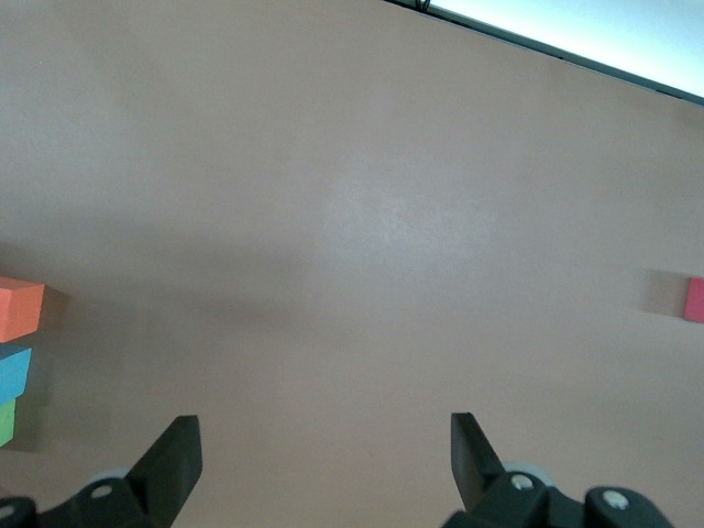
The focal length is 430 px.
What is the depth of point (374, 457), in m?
0.571
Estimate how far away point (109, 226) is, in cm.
51.9
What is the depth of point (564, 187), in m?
0.569
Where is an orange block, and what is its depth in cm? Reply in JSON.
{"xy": [20, 296], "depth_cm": 47.5}
